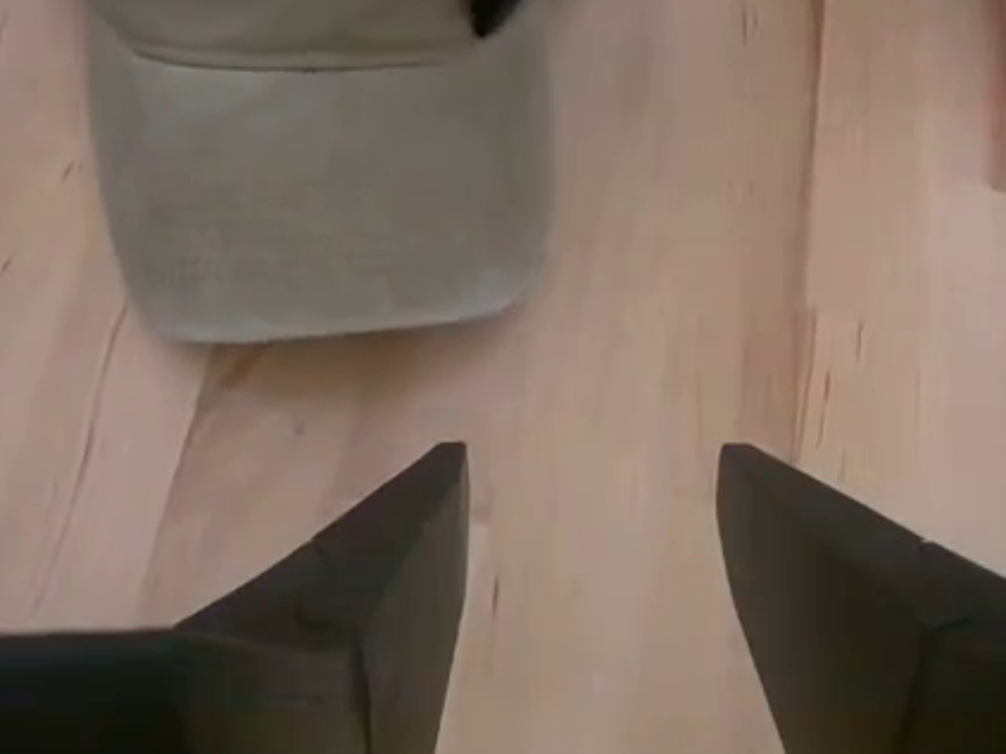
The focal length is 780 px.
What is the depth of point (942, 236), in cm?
28.0
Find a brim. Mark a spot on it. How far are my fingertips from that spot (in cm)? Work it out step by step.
Where the fingertips would meet: at (605, 477), depth: about 10.9 cm
Brim: at (310, 198), depth: about 21.0 cm
Forward = object depth - fingertip depth = 21.0 - 10.9 = 10.1 cm
Right of the fingertips: about -7.0 cm
Down from the fingertips: about -5.8 cm
Total distance = sqrt(forward^2 + right^2 + down^2) = sqrt(10.1^2 + (-7.0)^2 + (-5.8)^2) = 13.6 cm
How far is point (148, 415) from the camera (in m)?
0.224
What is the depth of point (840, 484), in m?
0.247
